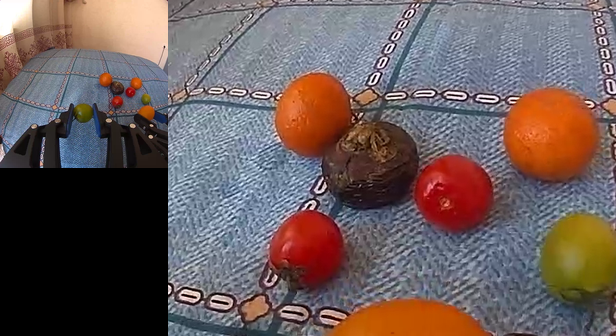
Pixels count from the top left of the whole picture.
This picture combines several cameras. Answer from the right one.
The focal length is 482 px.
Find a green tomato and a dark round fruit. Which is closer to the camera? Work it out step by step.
Green tomato: pixel (580, 256), depth ≈ 13.8 cm
Dark round fruit: pixel (371, 163), depth ≈ 18.4 cm
Compare the depths: 13.8 < 18.4
Closer: green tomato
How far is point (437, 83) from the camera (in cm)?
24.1
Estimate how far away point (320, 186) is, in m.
0.21
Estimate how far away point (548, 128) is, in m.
0.17
